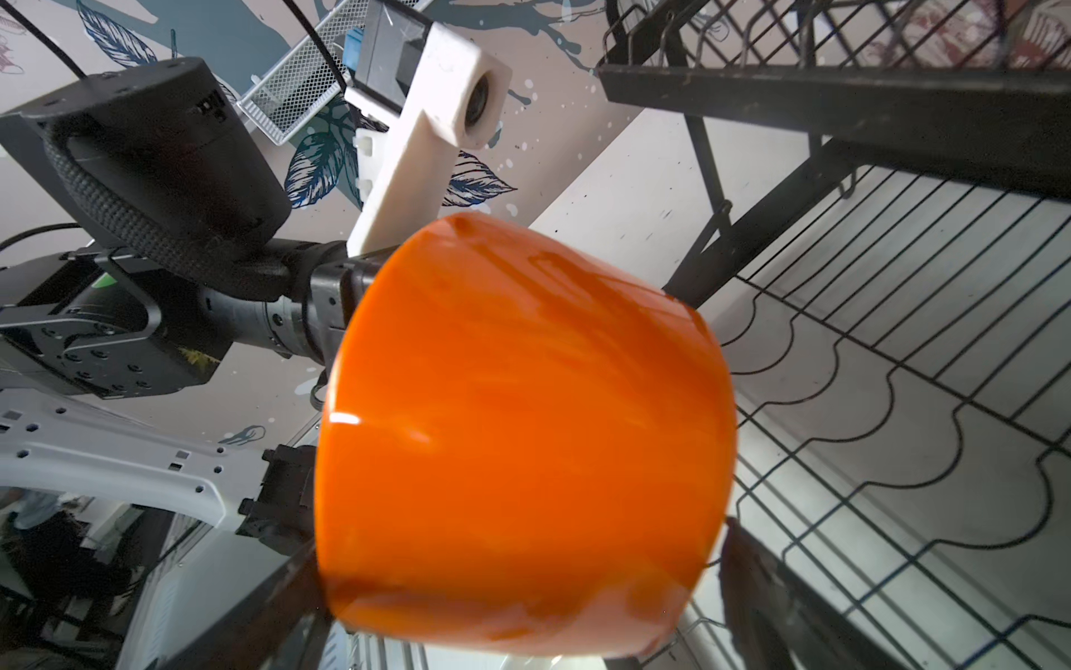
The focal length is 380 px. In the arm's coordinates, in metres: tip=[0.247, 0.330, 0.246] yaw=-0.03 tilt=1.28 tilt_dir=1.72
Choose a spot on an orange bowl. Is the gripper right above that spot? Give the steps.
Orange bowl: at (526, 456)
Going straight down, the gripper lands at: (529, 544)
Error right in the image ≈ 0.020 m
Error up in the image ≈ 0.003 m
Image right, in the arm's axes = (cos(yaw), sin(yaw)) = (cos(-0.03), sin(-0.03)) = (1.000, -0.030)
Image up, in the arm's axes = (-sin(yaw), cos(yaw)) = (0.030, 1.000)
Move = error right × image right + error up × image up = 0.020 × (1.000, -0.030) + 0.003 × (0.030, 1.000) = (0.020, 0.002) m
Target = tip + move = (0.247, 0.330) + (0.020, 0.002) = (0.267, 0.332) m
Distance to move = √(0.020² + 0.002²) = 0.02010 m
Lined up (within 0.02 m)? 0.02010 ≥ 0.02, so no
